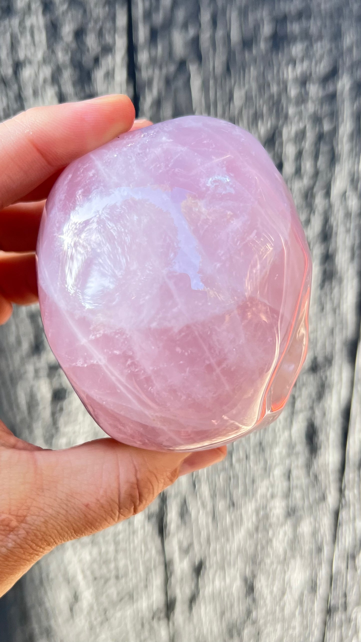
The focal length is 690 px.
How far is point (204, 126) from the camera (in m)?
0.18
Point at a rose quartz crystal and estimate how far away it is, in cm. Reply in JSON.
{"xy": [176, 283], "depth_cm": 16.4}
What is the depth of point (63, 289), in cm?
17.3
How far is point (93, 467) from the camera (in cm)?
19.3
